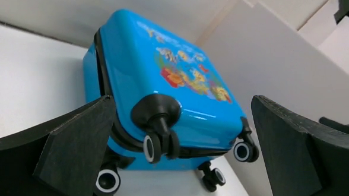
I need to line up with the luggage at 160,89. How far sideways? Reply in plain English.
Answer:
That's 6 cm to the left.
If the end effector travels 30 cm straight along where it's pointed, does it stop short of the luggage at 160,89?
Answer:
no
